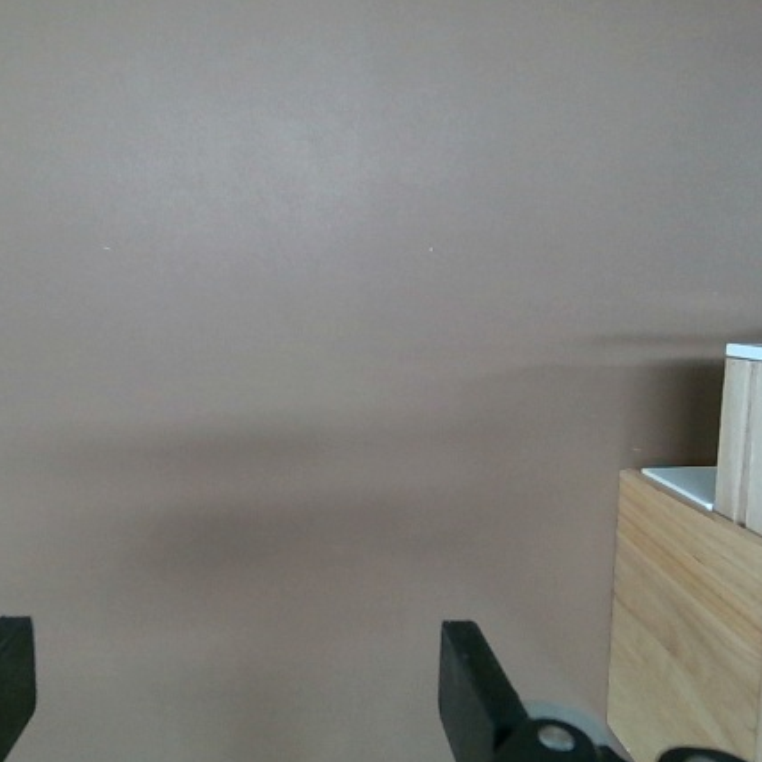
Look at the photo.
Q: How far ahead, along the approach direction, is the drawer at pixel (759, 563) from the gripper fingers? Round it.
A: 28 centimeters from the fingertips.
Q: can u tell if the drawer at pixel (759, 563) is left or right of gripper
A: Right for the drawer at pixel (759, 563).
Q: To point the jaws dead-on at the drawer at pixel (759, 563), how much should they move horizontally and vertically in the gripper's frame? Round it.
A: You'd move 32 centimeters right and 9 centimeters down.
